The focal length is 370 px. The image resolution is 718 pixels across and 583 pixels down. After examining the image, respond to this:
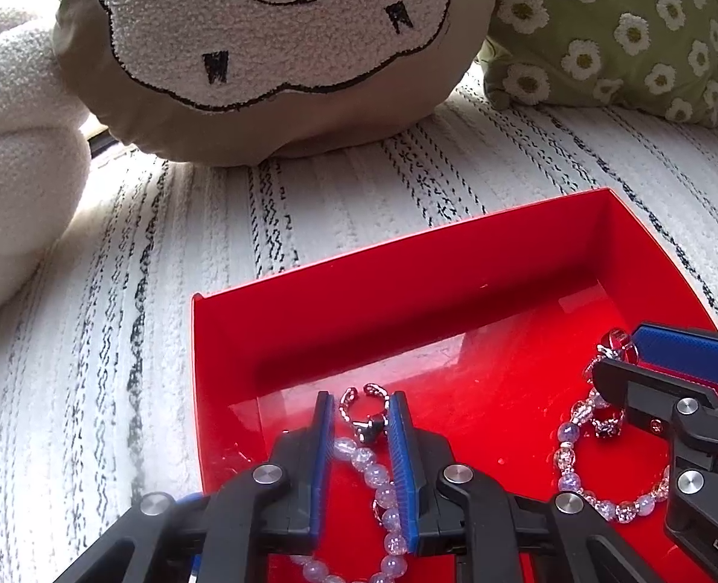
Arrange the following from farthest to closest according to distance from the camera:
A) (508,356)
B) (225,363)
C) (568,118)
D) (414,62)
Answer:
(568,118)
(414,62)
(508,356)
(225,363)

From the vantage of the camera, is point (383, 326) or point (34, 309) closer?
point (383, 326)

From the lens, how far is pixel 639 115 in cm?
29.8

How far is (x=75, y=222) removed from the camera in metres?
0.293

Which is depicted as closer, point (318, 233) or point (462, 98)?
point (318, 233)

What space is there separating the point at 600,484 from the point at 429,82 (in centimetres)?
28.2

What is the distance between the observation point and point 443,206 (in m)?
0.231

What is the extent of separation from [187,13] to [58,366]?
0.250m

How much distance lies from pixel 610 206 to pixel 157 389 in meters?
0.260

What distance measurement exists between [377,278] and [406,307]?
0.085 ft

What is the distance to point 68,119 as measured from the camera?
0.714 ft

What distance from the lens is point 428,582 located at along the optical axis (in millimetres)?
112

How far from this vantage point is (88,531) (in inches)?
5.12

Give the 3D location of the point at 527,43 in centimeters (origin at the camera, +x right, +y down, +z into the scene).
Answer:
(15.1, -22.6, 25.5)

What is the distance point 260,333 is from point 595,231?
177mm

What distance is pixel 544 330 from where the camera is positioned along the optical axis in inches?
6.68

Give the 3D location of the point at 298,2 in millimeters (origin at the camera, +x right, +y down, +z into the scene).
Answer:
(-35, -176, 172)

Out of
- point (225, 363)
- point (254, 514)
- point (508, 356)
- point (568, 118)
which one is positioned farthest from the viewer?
point (568, 118)

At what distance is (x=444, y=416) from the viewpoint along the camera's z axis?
0.503 feet

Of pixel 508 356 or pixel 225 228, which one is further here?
pixel 225 228

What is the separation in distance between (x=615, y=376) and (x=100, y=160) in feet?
1.661

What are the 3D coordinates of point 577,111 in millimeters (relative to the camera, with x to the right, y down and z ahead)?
(223, -187, 299)

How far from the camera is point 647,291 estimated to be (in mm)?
144
